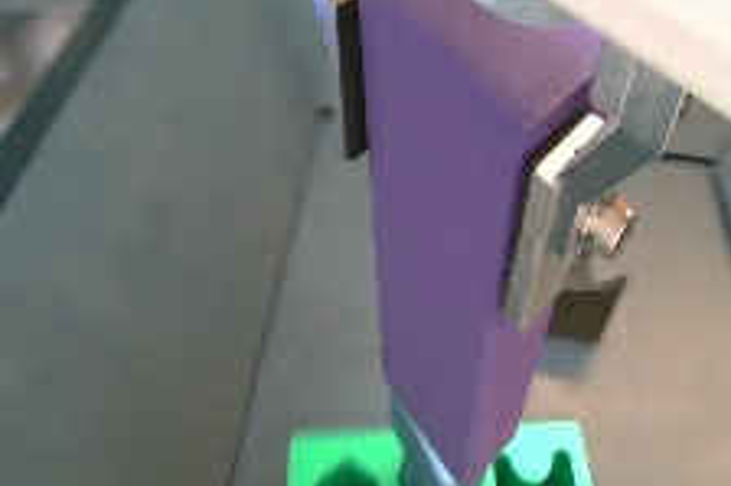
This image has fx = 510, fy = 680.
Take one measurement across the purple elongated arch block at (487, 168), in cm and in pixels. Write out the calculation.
Actual span ≈ 16.0 cm
Edges: (478, 5), (503, 444)
Span in pixels = √((503 − 478)² + (444 − 5)²) = 440 px
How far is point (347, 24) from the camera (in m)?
0.146
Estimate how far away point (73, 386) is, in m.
0.343
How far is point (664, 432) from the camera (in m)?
0.467
